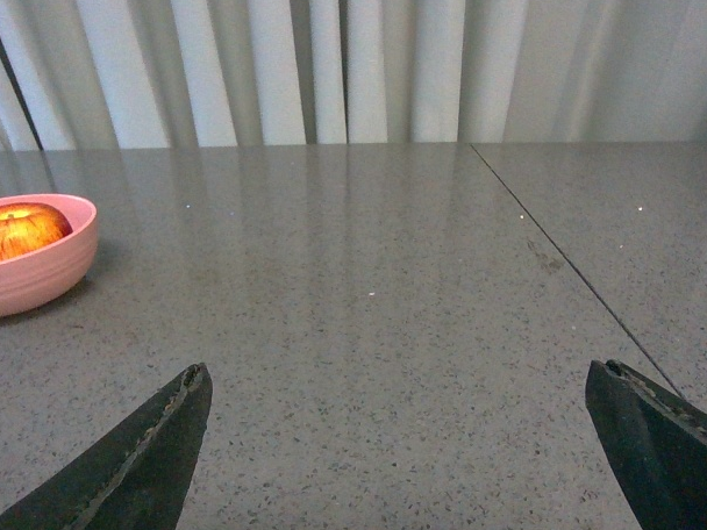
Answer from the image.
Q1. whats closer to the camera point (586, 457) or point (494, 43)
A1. point (586, 457)

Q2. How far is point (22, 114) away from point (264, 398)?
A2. about 70.2 cm

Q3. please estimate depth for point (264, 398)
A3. about 25.2 cm

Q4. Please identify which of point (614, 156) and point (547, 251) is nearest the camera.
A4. point (547, 251)

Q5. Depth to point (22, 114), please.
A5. about 69.3 cm

